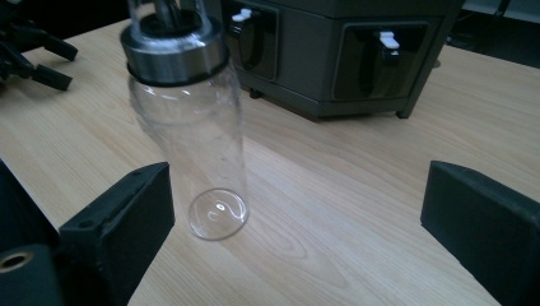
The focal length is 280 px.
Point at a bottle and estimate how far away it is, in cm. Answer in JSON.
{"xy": [185, 87], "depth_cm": 13.1}
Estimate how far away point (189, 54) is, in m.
0.12
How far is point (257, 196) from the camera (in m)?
0.27
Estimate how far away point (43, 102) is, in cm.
37.4
